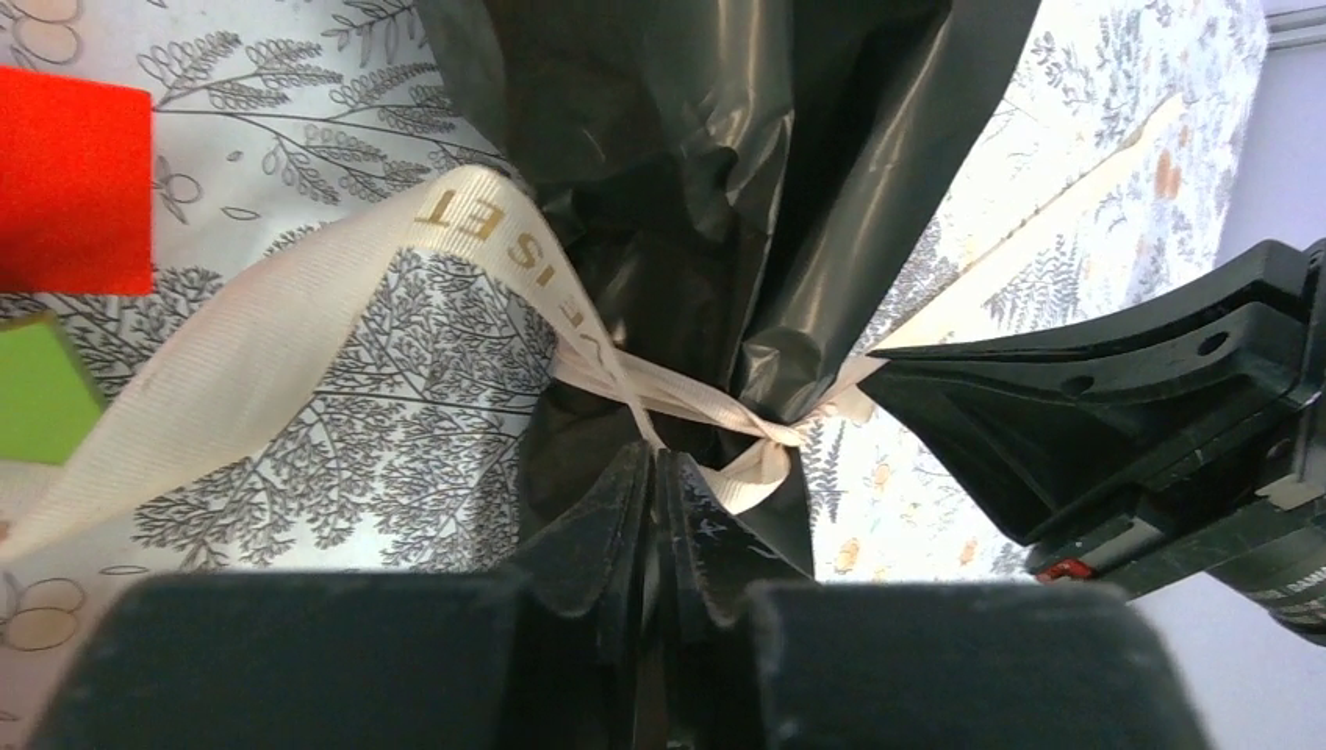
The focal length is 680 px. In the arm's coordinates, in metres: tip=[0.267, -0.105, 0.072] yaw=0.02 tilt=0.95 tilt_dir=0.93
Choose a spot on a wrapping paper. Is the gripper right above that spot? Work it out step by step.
Wrapping paper: at (305, 121)
Spot straight below the gripper: (561, 433)
Error right in the picture ≈ -0.051 m
Error up in the picture ≈ 0.076 m
Picture right, in the arm's axes = (cos(yaw), sin(yaw)) = (cos(0.02), sin(0.02)) = (1.000, 0.020)
Picture up, in the arm's axes = (-sin(yaw), cos(yaw)) = (-0.020, 1.000)
Move = error right × picture right + error up × picture up = -0.051 × (1.000, 0.020) + 0.076 × (-0.020, 1.000) = (-0.053, 0.075) m
Target = tip + move = (0.267, -0.105) + (-0.053, 0.075) = (0.214, -0.030) m
Length of the move = √((-0.053)² + 0.075²) = 0.092 m
Lined up (within 0.02 m)? 0.092 ≥ 0.02, so no
